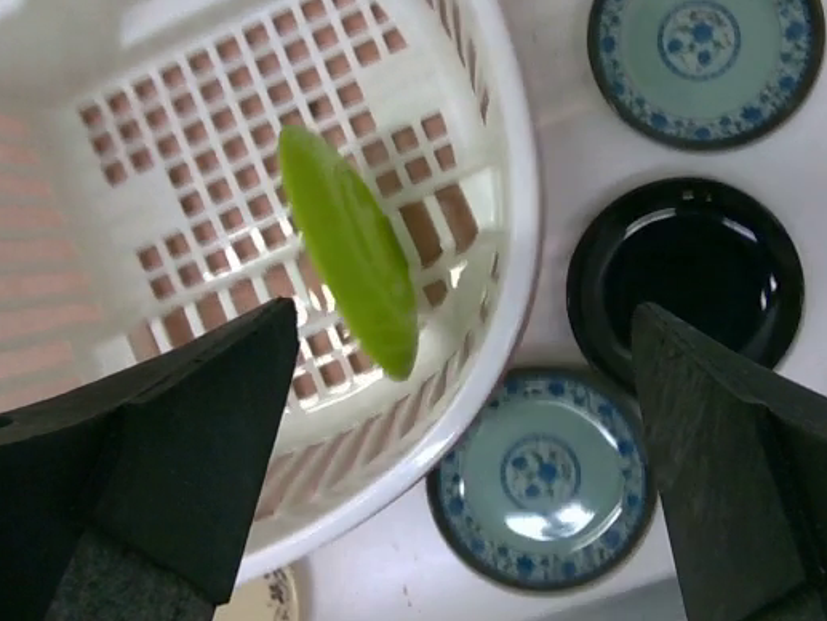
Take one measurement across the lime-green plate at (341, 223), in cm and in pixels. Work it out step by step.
True size ≈ 13.2 cm
Edges: (293, 127), (412, 365)
Apparent size = sqrt((412 - 293)^2 + (365 - 127)^2) = 266 px
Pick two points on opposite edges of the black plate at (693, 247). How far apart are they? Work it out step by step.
True size ≈ 14.8 cm
Edges: (568, 299), (798, 260)
Apparent size = sqrt((798 - 568)^2 + (299 - 260)^2) = 233 px
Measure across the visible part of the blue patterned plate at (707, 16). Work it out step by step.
True size ≈ 15.0 cm
Edges: (589, 35), (824, 35)
Apparent size = 824 - 589 = 235 px
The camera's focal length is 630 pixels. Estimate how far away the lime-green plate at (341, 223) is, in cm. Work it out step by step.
Distance from the camera = focal length * true size / apparent size = 630 * 13.2 / 266 = 31.3 cm
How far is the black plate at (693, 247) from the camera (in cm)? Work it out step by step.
Distance from the camera = focal length * true size / apparent size = 630 * 14.8 / 233 = 40.0 cm
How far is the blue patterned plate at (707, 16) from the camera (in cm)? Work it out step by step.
Distance from the camera = focal length * true size / apparent size = 630 * 15.0 / 235 = 40.2 cm
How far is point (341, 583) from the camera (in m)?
0.435
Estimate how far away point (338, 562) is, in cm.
43.5
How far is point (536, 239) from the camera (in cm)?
26.4
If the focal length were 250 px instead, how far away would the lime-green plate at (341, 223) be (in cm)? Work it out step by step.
Distance from the camera = focal length * true size / apparent size = 250 * 13.2 / 266 = 12.4 cm
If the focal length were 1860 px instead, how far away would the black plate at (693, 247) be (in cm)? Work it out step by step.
Distance from the camera = focal length * true size / apparent size = 1860 * 14.8 / 233 = 118.1 cm
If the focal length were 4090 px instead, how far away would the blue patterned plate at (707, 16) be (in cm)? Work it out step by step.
Distance from the camera = focal length * true size / apparent size = 4090 * 15.0 / 235 = 261.1 cm
